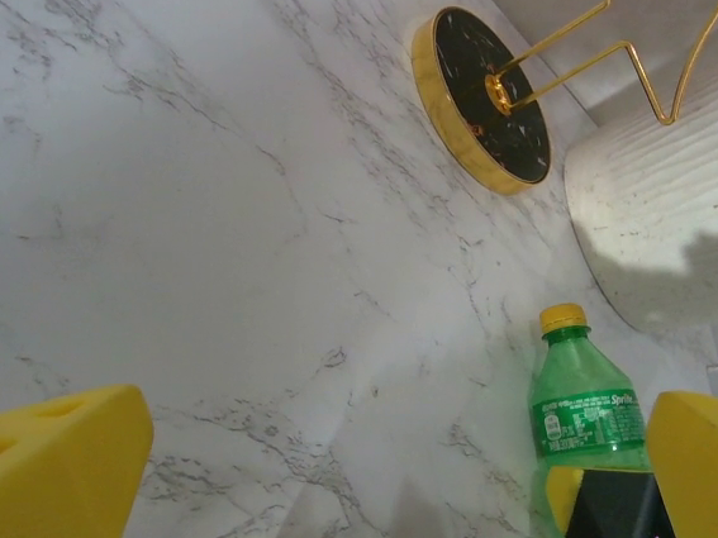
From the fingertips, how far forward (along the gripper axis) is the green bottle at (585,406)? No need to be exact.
134 millimetres.

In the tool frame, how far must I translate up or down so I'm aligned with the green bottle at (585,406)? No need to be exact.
Down 136 millimetres.

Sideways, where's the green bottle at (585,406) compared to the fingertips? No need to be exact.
Right 105 millimetres.

